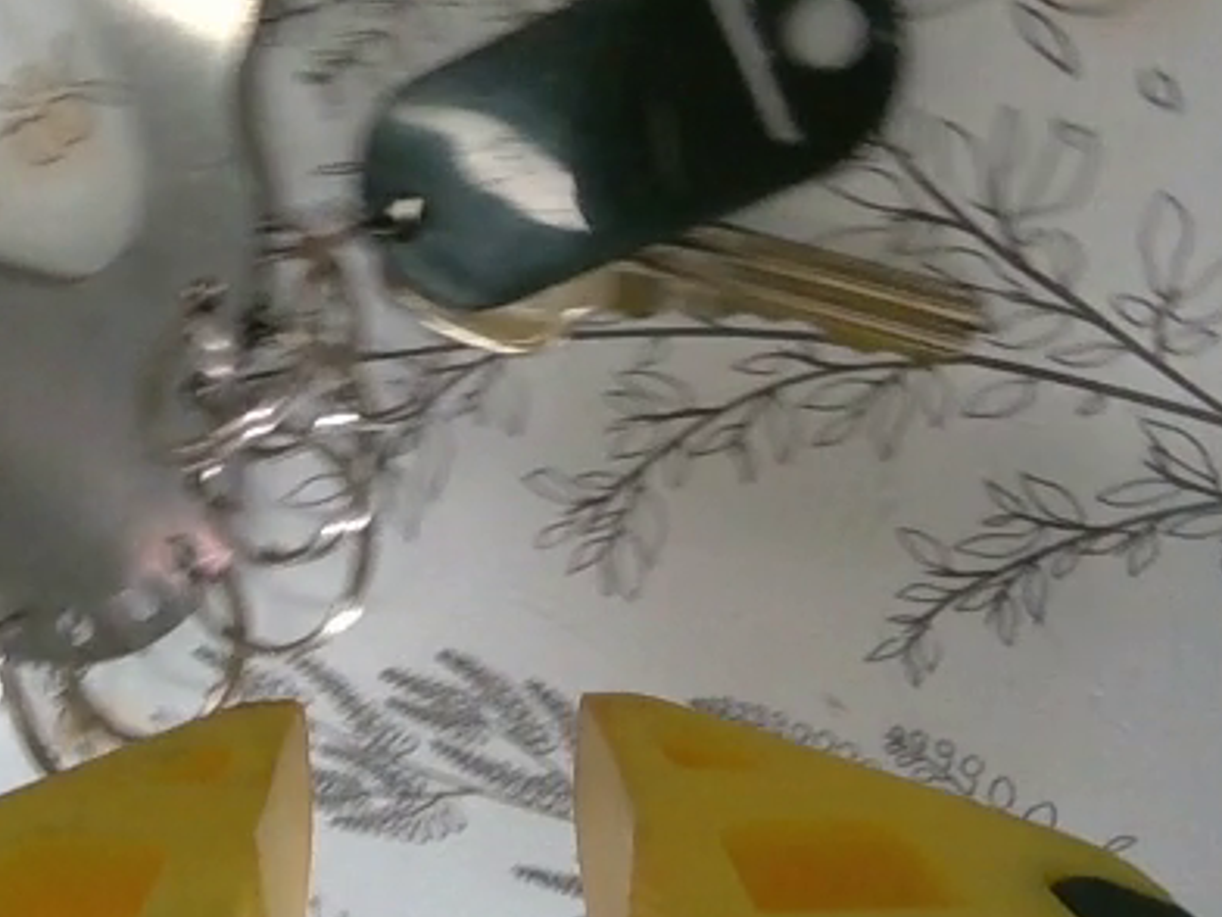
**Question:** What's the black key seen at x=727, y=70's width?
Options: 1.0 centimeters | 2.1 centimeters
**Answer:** 2.1 centimeters

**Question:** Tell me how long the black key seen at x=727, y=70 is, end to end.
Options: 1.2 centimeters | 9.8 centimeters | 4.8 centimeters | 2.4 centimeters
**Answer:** 4.8 centimeters

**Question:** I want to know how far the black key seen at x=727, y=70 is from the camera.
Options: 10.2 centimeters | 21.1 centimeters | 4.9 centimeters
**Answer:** 10.2 centimeters

